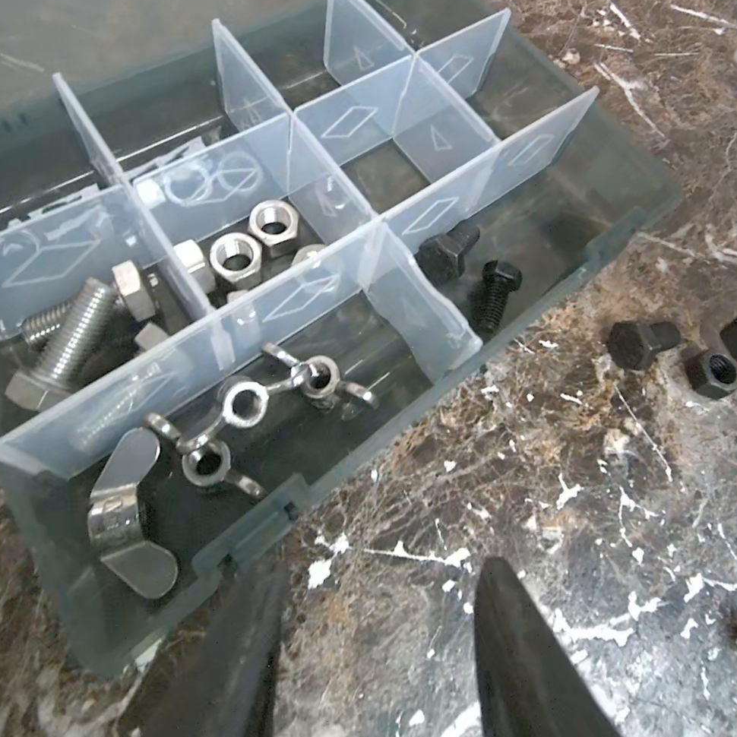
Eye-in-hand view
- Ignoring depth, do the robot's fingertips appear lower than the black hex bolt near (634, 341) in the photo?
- yes
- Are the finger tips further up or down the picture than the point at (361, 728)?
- up
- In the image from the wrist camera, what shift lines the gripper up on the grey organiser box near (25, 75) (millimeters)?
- 193 mm left, then 63 mm up
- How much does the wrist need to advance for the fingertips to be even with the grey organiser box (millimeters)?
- approx. 239 mm
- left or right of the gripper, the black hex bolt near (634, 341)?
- right
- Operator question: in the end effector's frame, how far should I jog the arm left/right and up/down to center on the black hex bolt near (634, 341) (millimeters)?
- 127 mm right, then 45 mm down
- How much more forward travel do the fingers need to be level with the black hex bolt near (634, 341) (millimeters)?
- approx. 153 mm
